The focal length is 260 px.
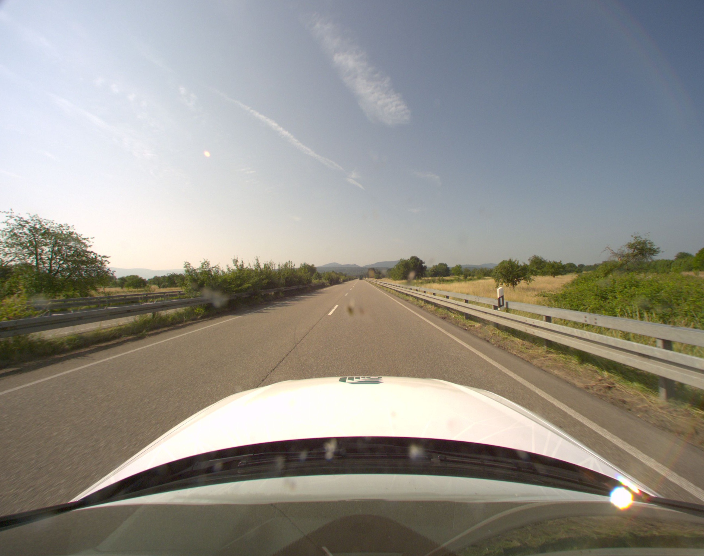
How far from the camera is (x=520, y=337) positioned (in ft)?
20.7

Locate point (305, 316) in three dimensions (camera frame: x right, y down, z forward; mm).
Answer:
(-2013, 1573, 10351)

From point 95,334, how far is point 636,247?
4091 cm

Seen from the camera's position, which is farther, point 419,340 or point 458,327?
point 458,327

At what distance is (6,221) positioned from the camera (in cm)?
3068

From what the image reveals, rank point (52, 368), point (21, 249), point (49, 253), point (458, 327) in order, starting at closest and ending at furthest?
point (52, 368) → point (458, 327) → point (21, 249) → point (49, 253)

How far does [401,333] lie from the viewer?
23.7 feet

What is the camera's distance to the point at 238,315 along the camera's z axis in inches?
438

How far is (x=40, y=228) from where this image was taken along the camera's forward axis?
32225mm

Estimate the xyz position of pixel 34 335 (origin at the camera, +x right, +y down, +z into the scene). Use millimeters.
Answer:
(-6872, 1248, 5622)

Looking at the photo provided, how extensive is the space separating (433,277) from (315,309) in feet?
208

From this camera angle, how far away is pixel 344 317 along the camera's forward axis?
10.3 meters

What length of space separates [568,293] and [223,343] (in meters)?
17.7

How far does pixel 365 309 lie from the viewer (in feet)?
41.0

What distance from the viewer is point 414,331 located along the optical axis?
7421mm

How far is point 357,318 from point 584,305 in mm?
11931

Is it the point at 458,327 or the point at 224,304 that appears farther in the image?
the point at 224,304

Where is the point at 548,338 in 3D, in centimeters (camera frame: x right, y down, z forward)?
(337, 108, 464)

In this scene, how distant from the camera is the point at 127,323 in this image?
9679 millimetres

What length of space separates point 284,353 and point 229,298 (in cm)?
962

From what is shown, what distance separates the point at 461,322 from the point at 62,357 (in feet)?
34.3

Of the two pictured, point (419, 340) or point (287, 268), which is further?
point (287, 268)

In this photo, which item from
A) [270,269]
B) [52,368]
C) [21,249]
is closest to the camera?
[52,368]
